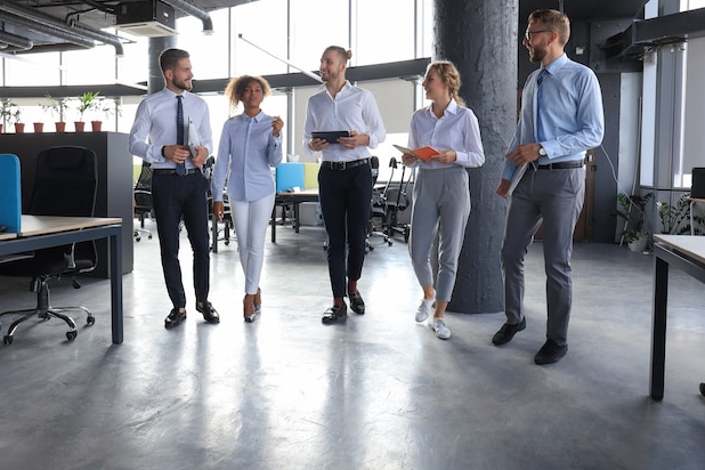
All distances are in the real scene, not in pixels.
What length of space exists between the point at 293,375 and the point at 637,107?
8.12 m

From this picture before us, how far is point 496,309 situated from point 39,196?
315cm

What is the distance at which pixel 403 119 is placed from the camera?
11881 millimetres

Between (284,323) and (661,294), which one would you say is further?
(284,323)

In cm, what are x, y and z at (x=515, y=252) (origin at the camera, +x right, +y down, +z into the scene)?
(88, 10, 351)

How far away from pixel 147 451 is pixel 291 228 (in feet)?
29.2

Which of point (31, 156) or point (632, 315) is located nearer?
point (632, 315)

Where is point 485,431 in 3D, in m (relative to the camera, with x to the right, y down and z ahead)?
(0.50, 0.75, 2.45)

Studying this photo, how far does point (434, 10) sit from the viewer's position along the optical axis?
4604 mm

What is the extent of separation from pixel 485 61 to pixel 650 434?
279 cm

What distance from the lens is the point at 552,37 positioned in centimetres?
328

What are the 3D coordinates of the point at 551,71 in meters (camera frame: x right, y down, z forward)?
(1.02, -0.84, 3.30)

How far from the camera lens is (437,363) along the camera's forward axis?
3346mm

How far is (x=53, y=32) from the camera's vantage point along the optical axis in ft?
33.9

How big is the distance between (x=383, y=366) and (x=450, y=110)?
1.59m

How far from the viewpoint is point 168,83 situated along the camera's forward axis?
13.1 ft

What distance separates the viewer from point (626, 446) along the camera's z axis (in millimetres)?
2329

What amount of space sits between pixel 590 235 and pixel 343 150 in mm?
6702

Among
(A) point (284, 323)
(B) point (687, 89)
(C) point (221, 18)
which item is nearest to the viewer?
(A) point (284, 323)

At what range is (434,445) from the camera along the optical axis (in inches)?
91.5

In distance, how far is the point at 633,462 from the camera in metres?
2.20

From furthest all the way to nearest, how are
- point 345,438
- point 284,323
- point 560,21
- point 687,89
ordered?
point 687,89, point 284,323, point 560,21, point 345,438

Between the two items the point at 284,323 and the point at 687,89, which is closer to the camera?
the point at 284,323
